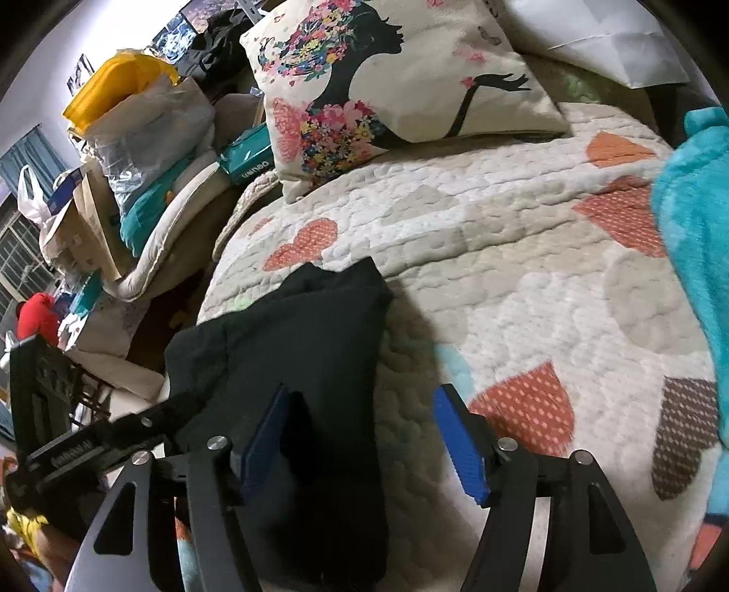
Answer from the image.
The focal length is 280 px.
Operator: what depth is the surface at column 323, row 89 at
Report lengths in mm. No need to be exact. Reply in plain English.
Robot: 241 mm, roughly.
Operator: Of the two, the surface at column 192, row 317 and the surface at column 237, row 333, which is closest to the camera? Reply in plain English.
Robot: I'd say the surface at column 237, row 333.
Operator: how about the surface at column 192, row 287, is it farther than 650 mm from the camera
Reply YES or NO.
Robot: YES
Operator: Find the real distance, not the image one, between the surface at column 192, row 287 and the surface at column 237, row 333. Report lengths in mm. No need to be exact. Reply in plain English.
Robot: Looks like 1228 mm.
Operator: Distance of the surface at column 390, row 78 from the lens? Report lengths in mm. No need to be exact. Reply in plain English.
Robot: 211 mm from the camera.
Operator: From the camera, how far is the surface at column 459, row 168? Report lengths in mm. No need to be exact. Reply in plain English.
Robot: Estimated at 242 mm.
Operator: Find the real distance, not the image one, between the surface at column 192, row 317 and the surface at column 216, row 227. Report lengths in mm. No need to be exact. Reply in plain English.
Robot: I get 820 mm.
Operator: how far away is the surface at column 459, row 168 from the surface at column 323, row 89
Report lengths in mm. No need to be exact. Reply in plain English.
Robot: 178 mm or so.
